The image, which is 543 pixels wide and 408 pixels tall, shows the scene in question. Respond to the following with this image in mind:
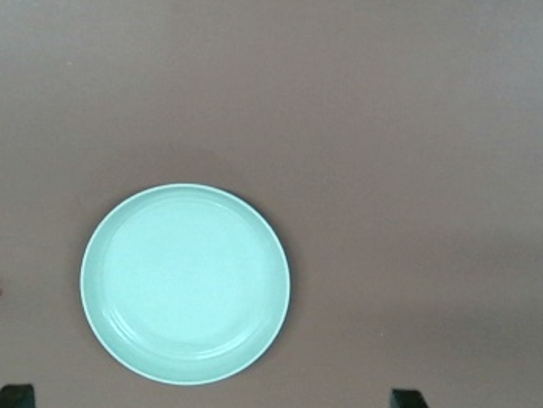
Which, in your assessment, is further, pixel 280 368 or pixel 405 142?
pixel 280 368

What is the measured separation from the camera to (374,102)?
564mm

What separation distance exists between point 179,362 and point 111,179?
0.19m

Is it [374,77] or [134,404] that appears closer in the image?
[374,77]

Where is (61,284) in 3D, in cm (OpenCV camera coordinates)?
(-20.9, 7.9, 59.6)

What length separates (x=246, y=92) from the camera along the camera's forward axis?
0.56 meters

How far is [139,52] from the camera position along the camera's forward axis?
0.55 metres

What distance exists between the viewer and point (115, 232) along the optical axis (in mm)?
574

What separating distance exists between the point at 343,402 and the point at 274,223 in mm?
199

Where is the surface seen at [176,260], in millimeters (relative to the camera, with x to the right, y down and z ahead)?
(-93, 55, 586)

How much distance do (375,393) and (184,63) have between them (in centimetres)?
37.8

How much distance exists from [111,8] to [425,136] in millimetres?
317

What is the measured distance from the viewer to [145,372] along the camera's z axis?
59.1cm

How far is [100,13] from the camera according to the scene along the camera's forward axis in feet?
1.79

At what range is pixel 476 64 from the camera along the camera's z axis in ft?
1.83

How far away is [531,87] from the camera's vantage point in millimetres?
562

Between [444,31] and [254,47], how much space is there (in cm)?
17.6

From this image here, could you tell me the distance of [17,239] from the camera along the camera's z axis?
587mm

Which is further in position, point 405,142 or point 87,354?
point 87,354

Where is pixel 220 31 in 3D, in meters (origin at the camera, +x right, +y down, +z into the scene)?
(-0.048, -0.159, 0.551)

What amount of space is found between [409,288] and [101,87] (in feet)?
1.16
